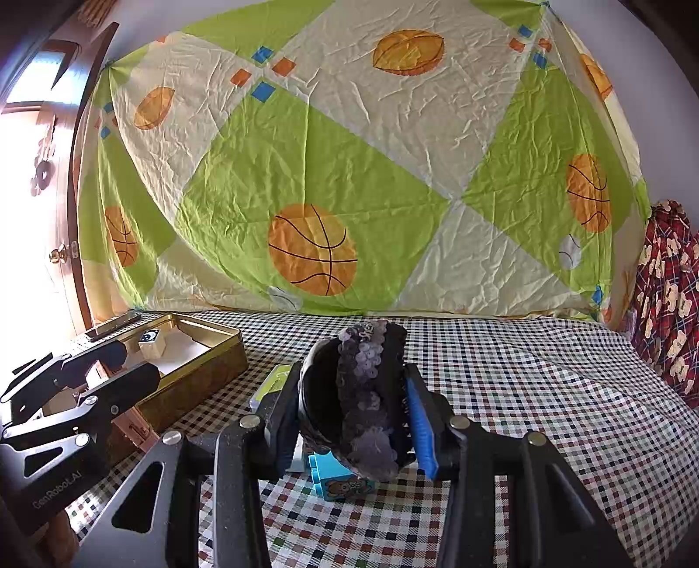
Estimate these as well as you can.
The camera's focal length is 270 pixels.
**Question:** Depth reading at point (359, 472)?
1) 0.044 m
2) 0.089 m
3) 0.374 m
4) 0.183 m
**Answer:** 2) 0.089 m

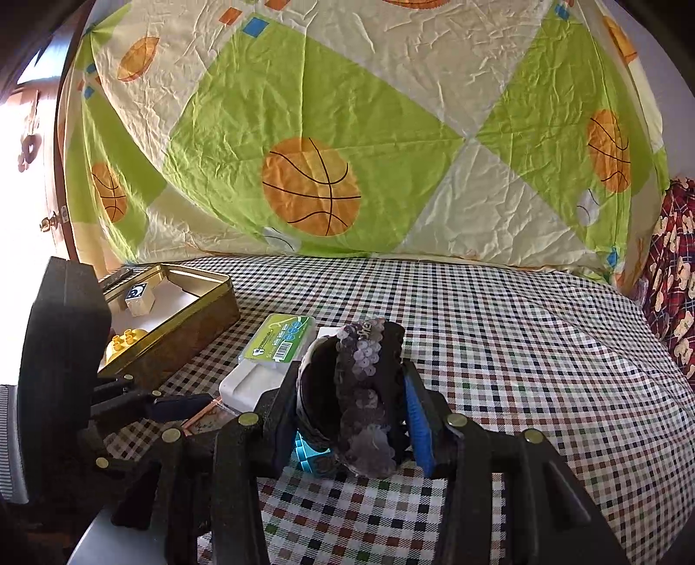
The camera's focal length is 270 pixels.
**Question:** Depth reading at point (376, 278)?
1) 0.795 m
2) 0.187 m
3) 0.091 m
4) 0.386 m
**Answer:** 4) 0.386 m

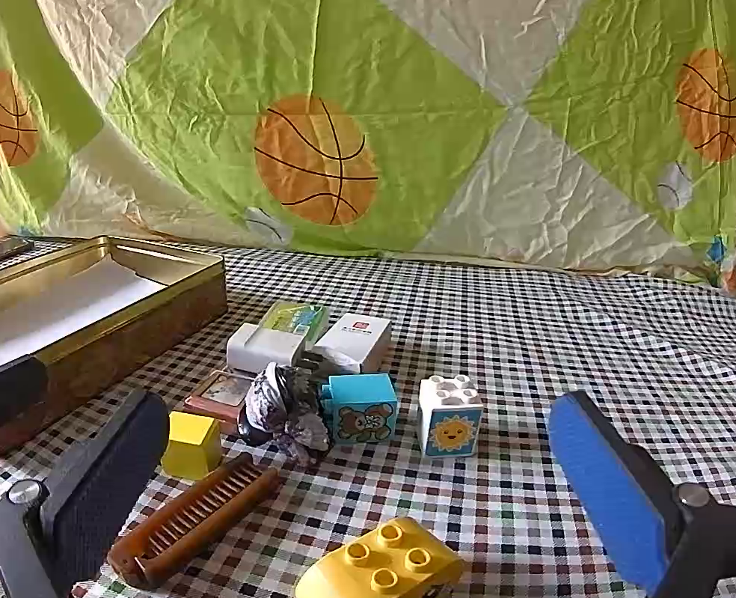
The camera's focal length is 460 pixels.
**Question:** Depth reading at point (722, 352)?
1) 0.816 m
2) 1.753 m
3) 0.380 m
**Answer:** 3) 0.380 m

